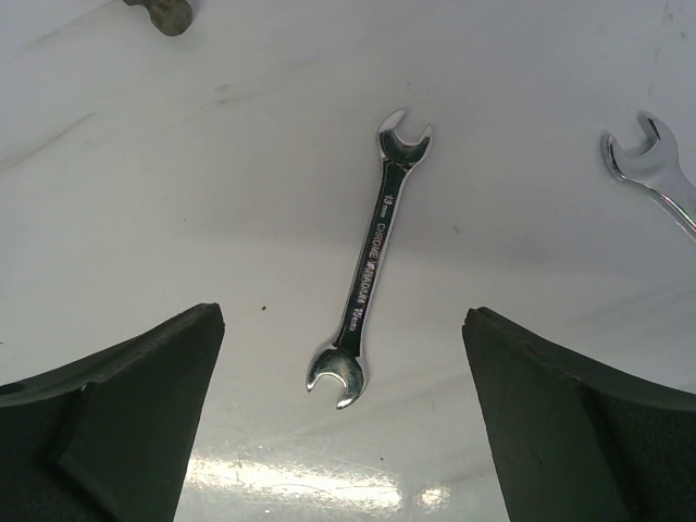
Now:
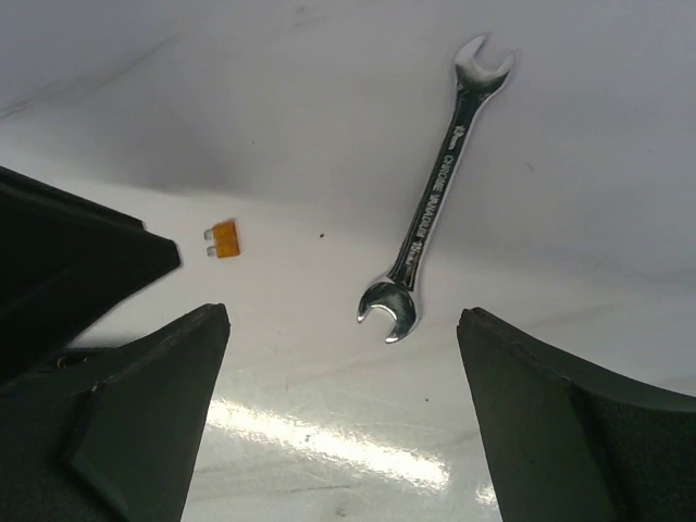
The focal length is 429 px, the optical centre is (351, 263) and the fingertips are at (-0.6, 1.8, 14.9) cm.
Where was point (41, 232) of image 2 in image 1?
out of view
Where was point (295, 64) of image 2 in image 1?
[223, 140]
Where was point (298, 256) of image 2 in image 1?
[242, 330]
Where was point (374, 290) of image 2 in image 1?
[321, 359]
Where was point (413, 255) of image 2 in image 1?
[356, 320]
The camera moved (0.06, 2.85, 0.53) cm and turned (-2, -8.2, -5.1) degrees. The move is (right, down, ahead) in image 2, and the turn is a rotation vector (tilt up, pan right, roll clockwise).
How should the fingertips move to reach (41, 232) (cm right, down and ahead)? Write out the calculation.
Same point in image 1: out of view, so can't triangulate
Depth ≈ 13.5 cm
Right of the camera = (x - centre x) × depth / focal length = (41 - 351) × 13.5 / 429 = -9.8 cm
Down from the camera = (y - centre y) × depth / focal length = (232 - 263) × 13.5 / 429 = -1.0 cm
Offset = (right, down, depth) - fingertips = (-9.8, -1.0, 13.5) - (-0.6, 1.8, 14.9) = (-9.2, -2.8, -1.4) cm
If I closed now, would that point be between the fingertips? no
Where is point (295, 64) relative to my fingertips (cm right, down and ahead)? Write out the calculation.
Same point in image 1: (223, 140)
Lens distortion: small
Without the rotation = (223, 140) rotated by (2, 8.2, 5.1) degrees = (298, 120)
Shift in y = 120 - 64 = 56 px
Pixels from centre = 120 - 263 = -143 px
Depth = (focal length × move down - pixels from centre × move ahead) / shift = (429 × 2.85 - (-143) × 0.53) / 56 = (1222.65 - (-75.79)) / 56 = 1298.44 / 56 = 23.2 cm
Right of the camera ≈ -3.1 cm
Down from the camera ≈ -10.9 cm
Offset = (right, down, depth) - fingertips = (-3.1, -10.9, 23.2) - (-0.6, 1.8, 14.9) = (-2.5, -12.7, 8.3) cm
If I closed now, would that point be between the fingertips? no
